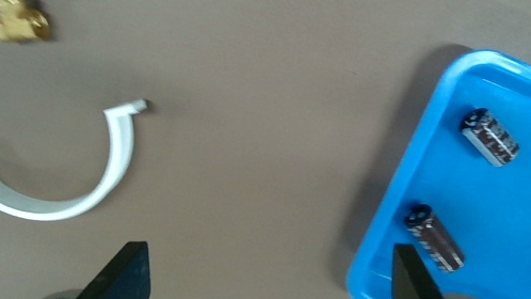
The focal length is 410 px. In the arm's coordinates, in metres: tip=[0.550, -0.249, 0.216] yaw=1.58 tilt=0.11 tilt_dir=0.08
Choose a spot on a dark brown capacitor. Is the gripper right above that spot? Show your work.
Dark brown capacitor: at (422, 222)
Spot straight below the gripper: (283, 130)
Error right in the picture ≈ 0.124 m
Error up in the picture ≈ -0.082 m
Picture right, in the arm's axes = (cos(yaw), sin(yaw)) = (cos(1.58), sin(1.58)) = (-0.009, 1.000)
Picture up, in the arm's axes = (-sin(yaw), cos(yaw)) = (-1.000, -0.009)
Move = error right × picture right + error up × picture up = 0.124 × (-0.009, 1.000) + (-0.082) × (-1.000, -0.009) = (0.081, 0.125) m
Target = tip + move = (0.550, -0.249) + (0.081, 0.125) = (0.631, -0.124) m
Distance to move = √(0.081² + 0.125²) = 0.149 m
Lined up (within 0.02 m)? 0.149 ≥ 0.02, so no
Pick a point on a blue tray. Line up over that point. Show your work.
Blue tray: at (524, 217)
Spot straight below the gripper: (283, 130)
Error right in the picture ≈ 0.232 m
Error up in the picture ≈ -0.093 m
Picture right, in the arm's axes = (cos(yaw), sin(yaw)) = (cos(1.58), sin(1.58)) = (-0.009, 1.000)
Picture up, in the arm's axes = (-sin(yaw), cos(yaw)) = (-1.000, -0.009)
Move = error right × picture right + error up × picture up = 0.232 × (-0.009, 1.000) + (-0.093) × (-1.000, -0.009) = (0.091, 0.233) m
Target = tip + move = (0.550, -0.249) + (0.091, 0.233) = (0.641, -0.016) m
Distance to move = √(0.091² + 0.233²) = 0.250 m
Already lined up (within 0.02 m)? 0.250 ≥ 0.02, so no
